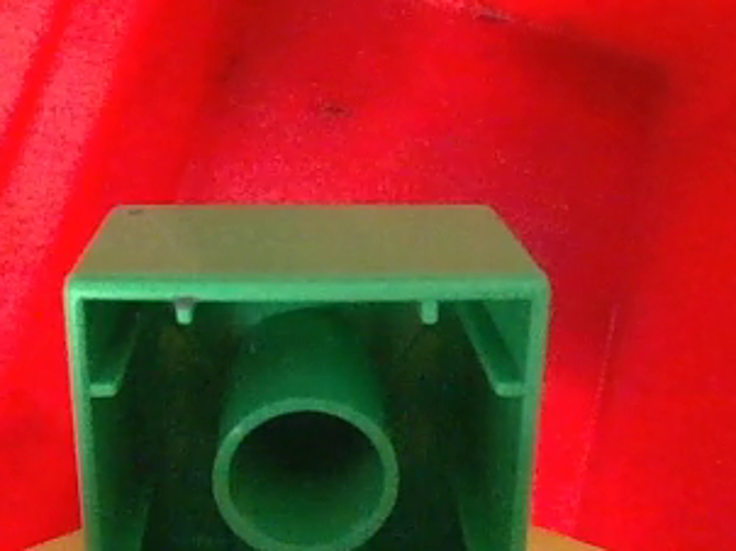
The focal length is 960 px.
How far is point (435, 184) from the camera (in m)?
0.206
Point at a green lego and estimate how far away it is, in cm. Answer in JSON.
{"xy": [308, 379], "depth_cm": 6.5}
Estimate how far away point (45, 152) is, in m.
0.127
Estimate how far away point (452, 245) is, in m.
0.067
